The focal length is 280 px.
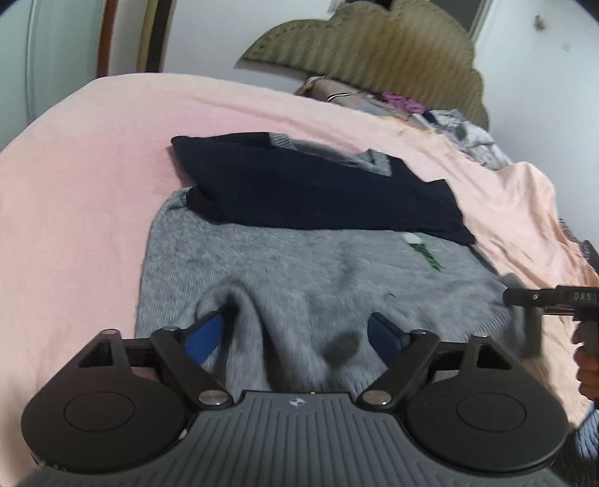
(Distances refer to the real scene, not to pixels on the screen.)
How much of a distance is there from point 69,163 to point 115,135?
9.0 centimetres

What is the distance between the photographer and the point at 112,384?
0.057 meters

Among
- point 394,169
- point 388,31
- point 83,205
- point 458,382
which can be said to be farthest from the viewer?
point 388,31

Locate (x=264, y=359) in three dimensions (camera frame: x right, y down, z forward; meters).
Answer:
(-0.017, 0.059, 0.145)

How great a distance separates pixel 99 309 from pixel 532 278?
61.6 centimetres

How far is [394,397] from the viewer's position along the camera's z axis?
0.061 meters

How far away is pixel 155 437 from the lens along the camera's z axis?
0.045 meters

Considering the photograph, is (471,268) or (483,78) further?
(483,78)

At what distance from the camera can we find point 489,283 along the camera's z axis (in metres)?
0.282

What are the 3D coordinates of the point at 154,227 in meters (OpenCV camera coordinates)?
(-0.117, -0.020, 0.210)

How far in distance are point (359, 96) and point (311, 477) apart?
57.35 inches

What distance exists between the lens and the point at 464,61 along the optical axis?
1.430 m

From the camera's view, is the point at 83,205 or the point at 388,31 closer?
the point at 83,205

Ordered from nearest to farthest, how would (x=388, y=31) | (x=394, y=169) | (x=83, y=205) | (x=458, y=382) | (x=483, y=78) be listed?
(x=458, y=382) → (x=83, y=205) → (x=394, y=169) → (x=388, y=31) → (x=483, y=78)

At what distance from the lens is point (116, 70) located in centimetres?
103.0

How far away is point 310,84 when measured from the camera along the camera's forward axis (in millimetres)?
1318

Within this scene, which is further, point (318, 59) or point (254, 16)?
point (318, 59)

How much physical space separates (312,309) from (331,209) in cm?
14.1

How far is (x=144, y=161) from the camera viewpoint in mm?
279

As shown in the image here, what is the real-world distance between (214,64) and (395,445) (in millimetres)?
1620

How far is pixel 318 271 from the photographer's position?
0.239m

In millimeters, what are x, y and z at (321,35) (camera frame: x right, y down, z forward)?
(143, -1190, 1190)
